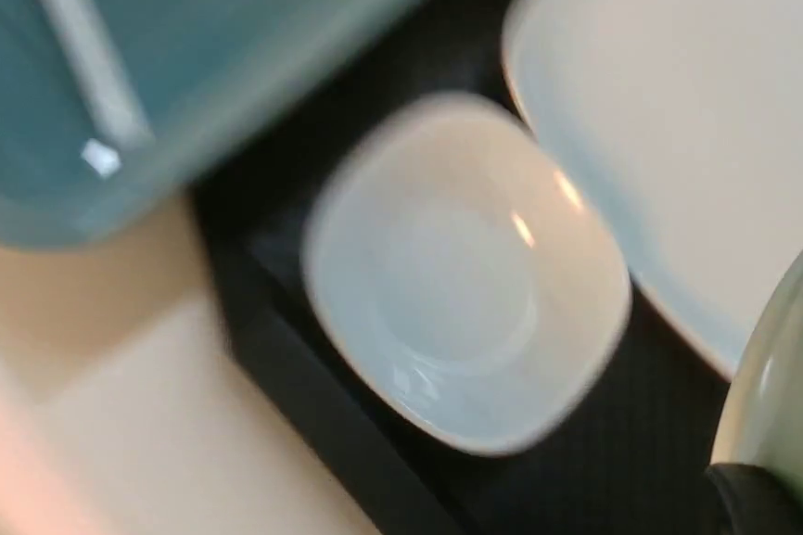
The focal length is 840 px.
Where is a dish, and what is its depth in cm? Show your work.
Location: (466, 278)
Edges: (352, 154), (576, 402)
Span in the image = √((576 - 352)² + (402 - 154)²) = 334 px
Physical span ≈ 14.2 cm
Depth = focal length · physical span / span in the image = 840 · 14.2 / 334 = 35.7 cm
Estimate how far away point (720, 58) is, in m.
0.411
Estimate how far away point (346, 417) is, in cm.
32.7
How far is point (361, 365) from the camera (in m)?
0.327
